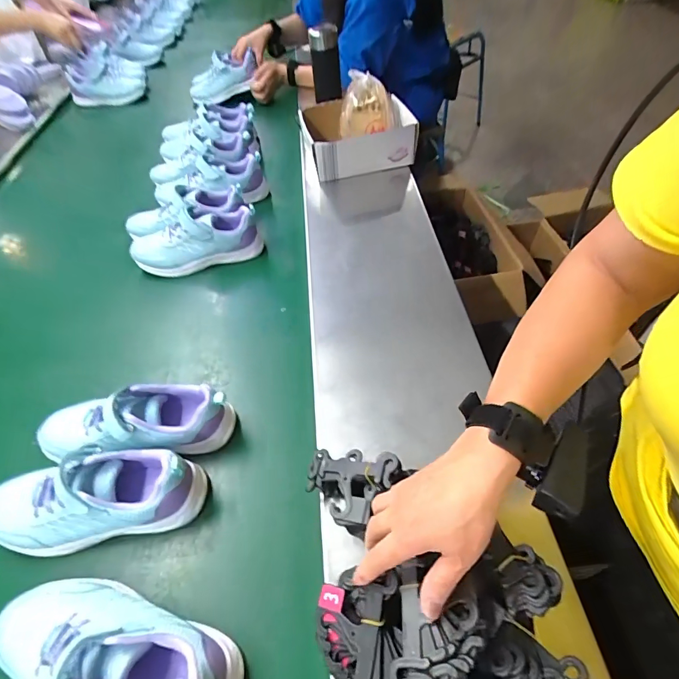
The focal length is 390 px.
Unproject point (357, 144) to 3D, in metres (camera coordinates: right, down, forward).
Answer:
(0.039, -0.416, 0.843)

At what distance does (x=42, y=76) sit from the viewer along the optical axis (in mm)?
1443

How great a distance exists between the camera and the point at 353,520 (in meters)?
0.388

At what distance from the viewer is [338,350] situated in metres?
0.583

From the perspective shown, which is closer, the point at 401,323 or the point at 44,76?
the point at 401,323

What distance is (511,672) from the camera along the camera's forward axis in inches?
12.02

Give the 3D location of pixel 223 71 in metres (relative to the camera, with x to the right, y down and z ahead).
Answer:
(-0.385, -0.886, 1.306)

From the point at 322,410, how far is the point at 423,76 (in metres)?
1.211

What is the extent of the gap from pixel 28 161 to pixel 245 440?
1.543 metres

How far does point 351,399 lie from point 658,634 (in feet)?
1.305

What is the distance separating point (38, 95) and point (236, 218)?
134.5 cm

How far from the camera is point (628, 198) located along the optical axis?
26.3 cm

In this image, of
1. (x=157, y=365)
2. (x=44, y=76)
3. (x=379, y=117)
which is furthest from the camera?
(x=44, y=76)

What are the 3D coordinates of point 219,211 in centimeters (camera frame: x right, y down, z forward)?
(-23.0, -24.6, 76.0)

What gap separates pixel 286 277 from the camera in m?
0.808

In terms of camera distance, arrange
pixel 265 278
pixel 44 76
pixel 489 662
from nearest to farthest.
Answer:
1. pixel 489 662
2. pixel 265 278
3. pixel 44 76

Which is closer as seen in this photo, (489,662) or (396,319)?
(489,662)

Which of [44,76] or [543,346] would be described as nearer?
[543,346]

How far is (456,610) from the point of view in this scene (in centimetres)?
32.5

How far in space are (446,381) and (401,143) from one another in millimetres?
581

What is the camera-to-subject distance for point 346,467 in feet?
1.415

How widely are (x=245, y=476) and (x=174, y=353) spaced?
233mm

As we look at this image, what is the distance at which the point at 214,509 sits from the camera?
49.0cm
